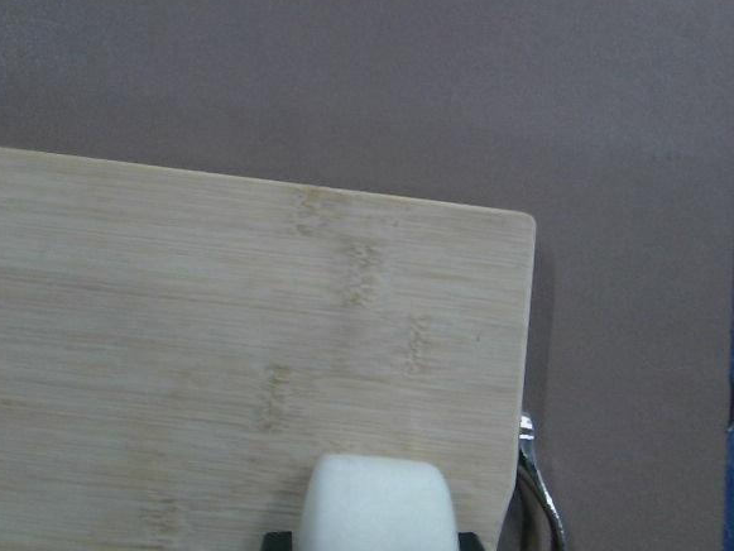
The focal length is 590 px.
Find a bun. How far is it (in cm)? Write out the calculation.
Pixel: (378, 502)
Endpoints: (305, 502), (452, 502)
Apparent span = 452 - 305 = 147 px
True span: about 3.6 cm
Depth = focal length * true span / apparent span = 590 * 3.6 / 147 = 14.4 cm
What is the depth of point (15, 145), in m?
0.190
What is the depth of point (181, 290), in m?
0.172
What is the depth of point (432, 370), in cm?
17.1
